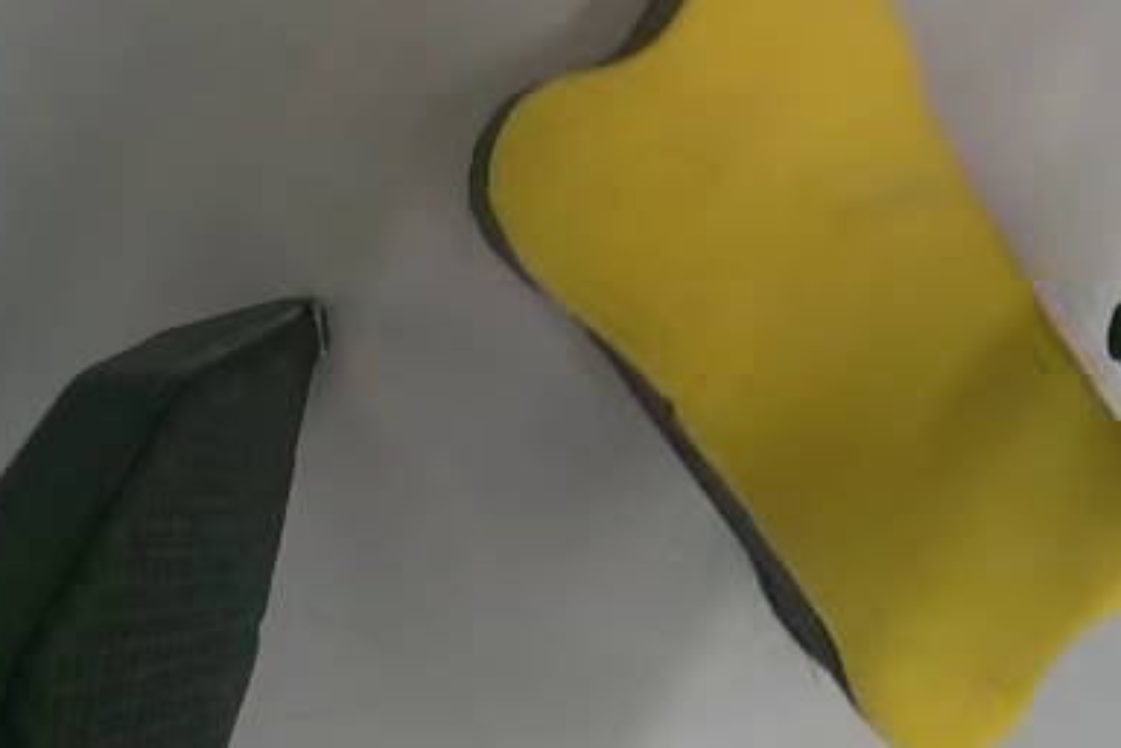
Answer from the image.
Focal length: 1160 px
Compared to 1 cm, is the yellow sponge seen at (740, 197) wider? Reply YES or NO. YES.
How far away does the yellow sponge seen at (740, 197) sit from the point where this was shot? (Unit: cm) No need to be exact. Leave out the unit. 9
